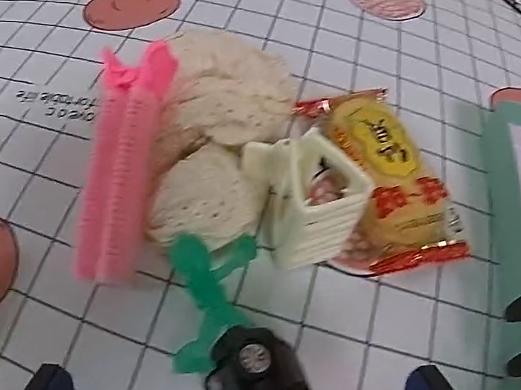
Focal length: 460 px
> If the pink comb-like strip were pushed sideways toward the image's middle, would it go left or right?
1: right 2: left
1
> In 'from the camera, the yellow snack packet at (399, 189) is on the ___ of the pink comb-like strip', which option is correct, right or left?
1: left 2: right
2
